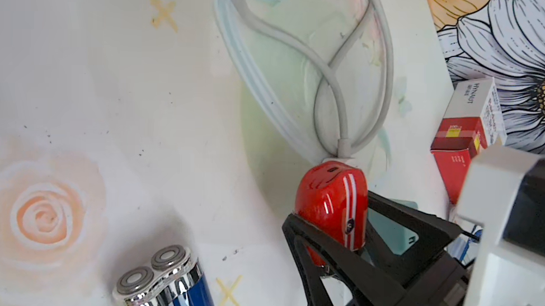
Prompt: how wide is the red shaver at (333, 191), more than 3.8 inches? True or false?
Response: False

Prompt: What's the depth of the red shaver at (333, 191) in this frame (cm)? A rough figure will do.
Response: 24

